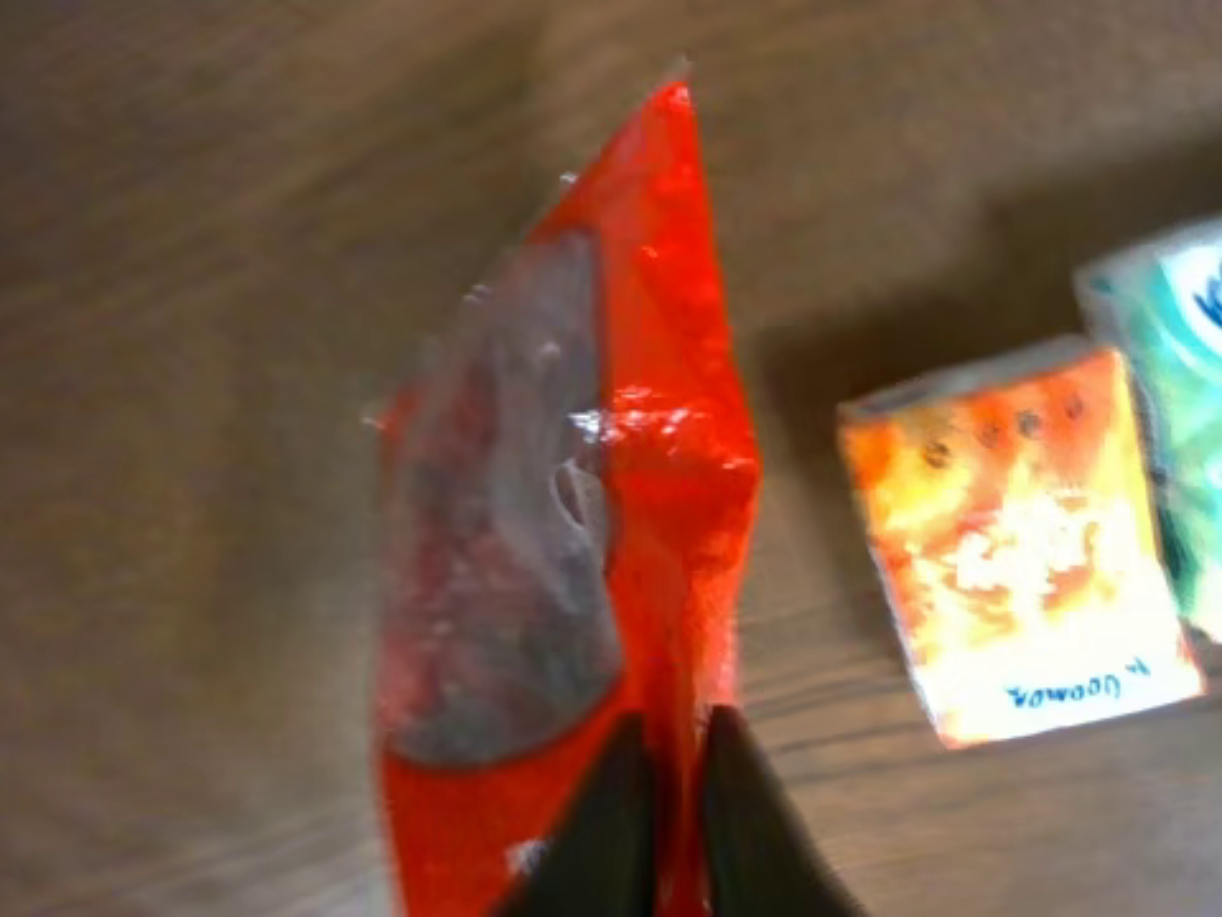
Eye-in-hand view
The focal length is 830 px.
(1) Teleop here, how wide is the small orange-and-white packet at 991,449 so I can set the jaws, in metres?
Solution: 0.049 m.
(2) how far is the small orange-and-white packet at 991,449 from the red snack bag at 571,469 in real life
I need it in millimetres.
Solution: 77 mm.
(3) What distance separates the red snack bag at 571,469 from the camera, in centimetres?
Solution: 14.1 cm.
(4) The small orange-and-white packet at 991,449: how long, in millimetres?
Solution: 75 mm.
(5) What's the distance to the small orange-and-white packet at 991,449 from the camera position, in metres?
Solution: 0.152 m.
